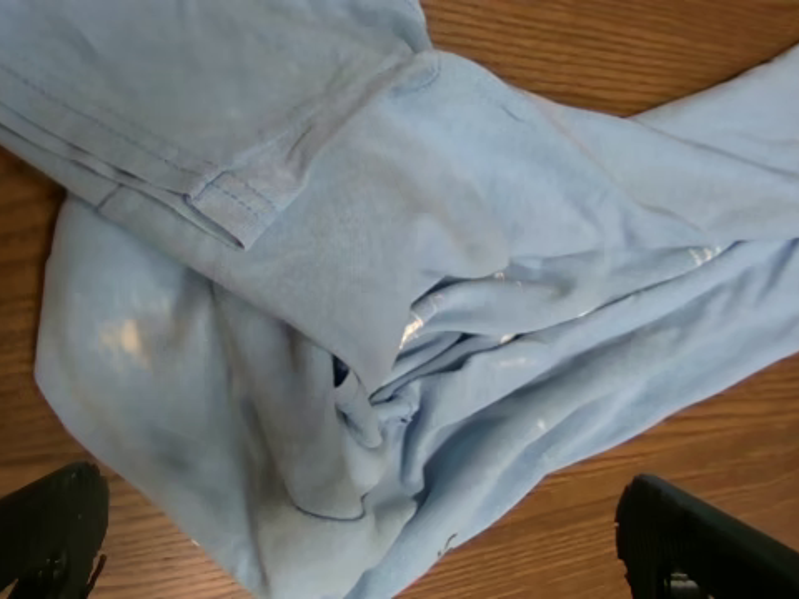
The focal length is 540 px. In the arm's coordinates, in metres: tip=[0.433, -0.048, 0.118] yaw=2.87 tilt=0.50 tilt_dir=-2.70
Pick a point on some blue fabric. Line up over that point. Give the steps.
Blue fabric: pixel (551, 263)
Going straight down, the gripper lands at: (249, 357)
Offset right in the image ≈ 0.150 m
Offset up in the image ≈ 0.029 m
Image right, in the arm's axes = (cos(yaw), sin(yaw)) = (cos(2.87), sin(2.87)) = (-0.963, 0.268)
Image up, in the arm's axes = (-sin(yaw), cos(yaw)) = (-0.268, -0.963)
Move = offset right · image right + offset up · image up = 0.150 · (-0.963, 0.268) + 0.029 · (-0.268, -0.963) = (-0.152, 0.012) m
Target = tip + move = (0.433, -0.048) + (-0.152, 0.012) = (0.281, -0.036) m
Length of the move = √((-0.152)² + 0.012²) = 0.152 m
Already lined up (within 0.02 m)? 0.152 ≥ 0.02, so no
